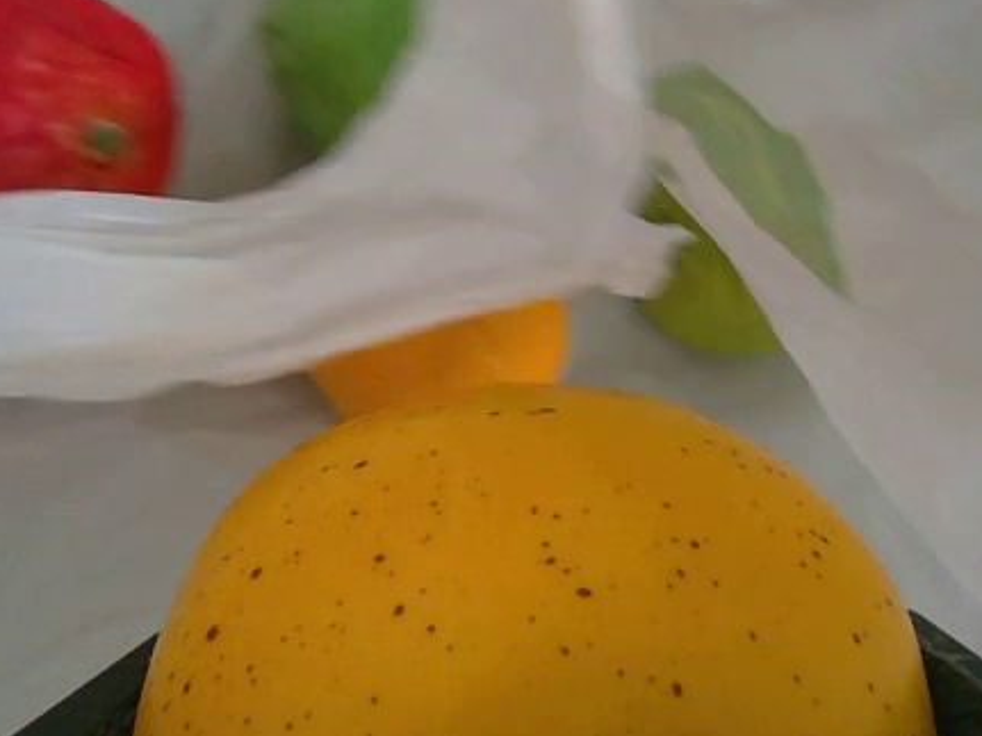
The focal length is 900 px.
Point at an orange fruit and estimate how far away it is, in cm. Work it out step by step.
Location: (445, 352)
Endpoints: (314, 382), (568, 339)
Size in pixels = sqrt((568 - 314)^2 + (382 - 339)^2) = 258 px
Actual size: about 6.0 cm
Distance = focal length * actual size / size in pixels = 900 * 6.0 / 258 = 20.9 cm
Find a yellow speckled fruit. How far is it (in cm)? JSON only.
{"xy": [536, 648], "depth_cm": 6.1}
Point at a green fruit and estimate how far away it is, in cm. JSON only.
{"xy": [342, 21], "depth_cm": 19.8}
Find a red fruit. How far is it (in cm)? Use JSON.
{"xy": [3, 78], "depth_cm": 16.2}
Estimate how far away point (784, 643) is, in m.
0.06
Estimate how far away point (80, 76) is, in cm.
17.1
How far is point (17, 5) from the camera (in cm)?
16.9
